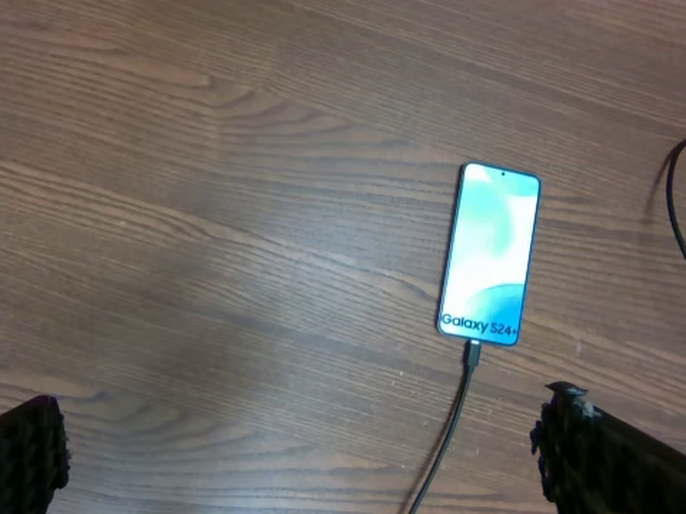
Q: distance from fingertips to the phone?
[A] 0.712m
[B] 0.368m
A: B
